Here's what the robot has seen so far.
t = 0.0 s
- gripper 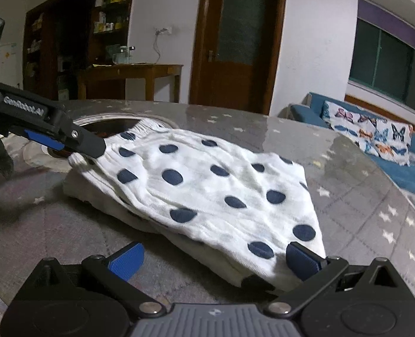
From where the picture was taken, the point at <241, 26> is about 2.10 metres away.
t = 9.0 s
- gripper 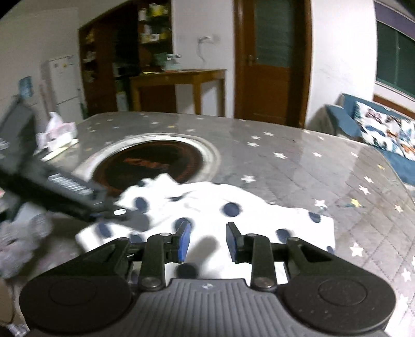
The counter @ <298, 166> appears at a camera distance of 0.36 metres.
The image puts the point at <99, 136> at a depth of 0.54 metres.
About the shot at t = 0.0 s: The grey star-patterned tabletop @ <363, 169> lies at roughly 0.37 metres from the camera.
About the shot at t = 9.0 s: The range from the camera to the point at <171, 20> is 1.83 metres.
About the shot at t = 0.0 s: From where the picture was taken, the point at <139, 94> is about 2.43 metres away.
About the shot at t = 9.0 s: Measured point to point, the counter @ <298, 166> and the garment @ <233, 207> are 0.22 metres apart.
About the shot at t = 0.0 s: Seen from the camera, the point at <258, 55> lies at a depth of 2.19 metres.
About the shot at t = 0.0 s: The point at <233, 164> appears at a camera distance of 0.24 metres.
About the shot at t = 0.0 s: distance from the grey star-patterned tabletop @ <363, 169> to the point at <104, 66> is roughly 1.93 metres
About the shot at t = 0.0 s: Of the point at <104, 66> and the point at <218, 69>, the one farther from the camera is the point at <218, 69>.
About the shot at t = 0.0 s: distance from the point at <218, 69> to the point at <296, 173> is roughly 2.40 metres
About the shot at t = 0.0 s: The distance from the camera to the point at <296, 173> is 0.25 metres.
